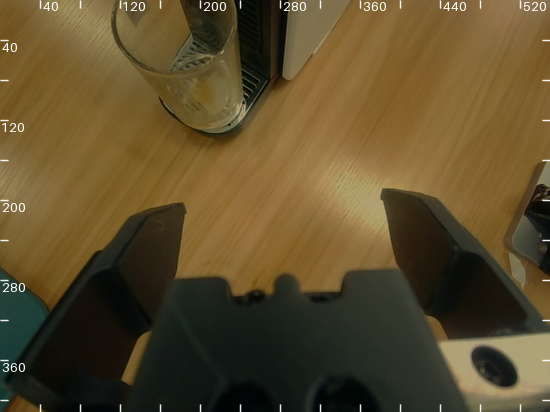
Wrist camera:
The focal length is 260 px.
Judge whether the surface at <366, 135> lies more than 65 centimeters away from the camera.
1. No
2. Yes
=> 1.
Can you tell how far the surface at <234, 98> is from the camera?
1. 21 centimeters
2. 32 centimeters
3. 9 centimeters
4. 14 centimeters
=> 1.
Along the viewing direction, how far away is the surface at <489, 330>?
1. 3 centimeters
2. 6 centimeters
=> 2.
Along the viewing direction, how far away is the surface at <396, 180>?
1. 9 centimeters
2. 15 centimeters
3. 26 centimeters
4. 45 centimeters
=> 3.
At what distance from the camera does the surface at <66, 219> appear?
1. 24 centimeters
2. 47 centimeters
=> 1.
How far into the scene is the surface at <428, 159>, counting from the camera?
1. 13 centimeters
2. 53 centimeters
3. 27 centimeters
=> 3.
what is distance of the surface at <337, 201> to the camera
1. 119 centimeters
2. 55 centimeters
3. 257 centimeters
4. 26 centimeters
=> 4.
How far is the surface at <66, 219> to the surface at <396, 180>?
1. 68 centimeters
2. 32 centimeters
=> 2.
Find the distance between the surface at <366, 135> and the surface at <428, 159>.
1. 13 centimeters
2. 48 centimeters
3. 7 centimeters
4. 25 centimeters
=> 3.
